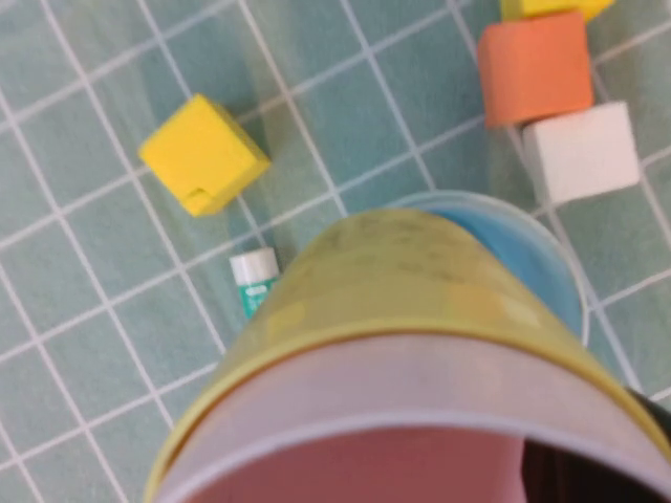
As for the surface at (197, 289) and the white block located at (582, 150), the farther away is the surface at (197, 289).
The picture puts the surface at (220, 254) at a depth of 11.0 inches.
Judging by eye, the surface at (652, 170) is 10.2 inches from the camera.
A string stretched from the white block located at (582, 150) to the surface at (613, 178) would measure 0.6 inches.
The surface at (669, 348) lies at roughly 10.5 inches from the camera.
